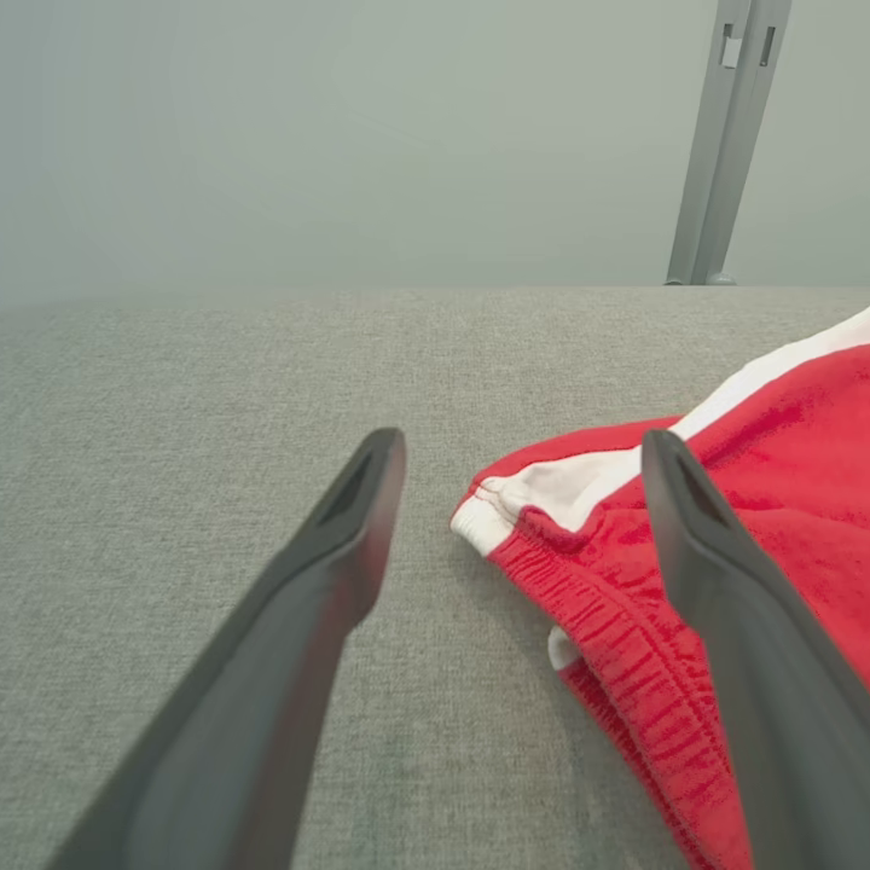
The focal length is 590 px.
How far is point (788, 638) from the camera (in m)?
0.069
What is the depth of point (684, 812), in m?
0.132
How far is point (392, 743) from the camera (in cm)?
14.9
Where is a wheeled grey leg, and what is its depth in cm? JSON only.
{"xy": [713, 213], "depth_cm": 64.2}
